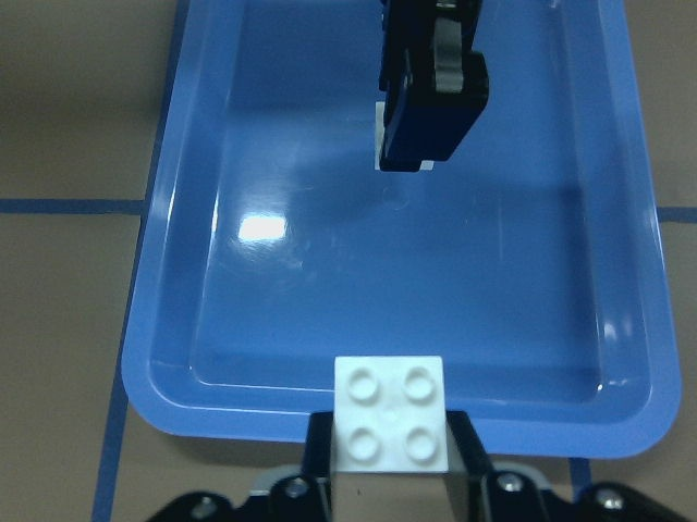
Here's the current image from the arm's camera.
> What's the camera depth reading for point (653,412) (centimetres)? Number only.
22.7
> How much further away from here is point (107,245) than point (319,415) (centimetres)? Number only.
14.3
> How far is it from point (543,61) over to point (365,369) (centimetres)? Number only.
26.6
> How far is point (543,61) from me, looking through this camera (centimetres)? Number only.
32.5
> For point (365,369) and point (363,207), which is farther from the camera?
point (363,207)
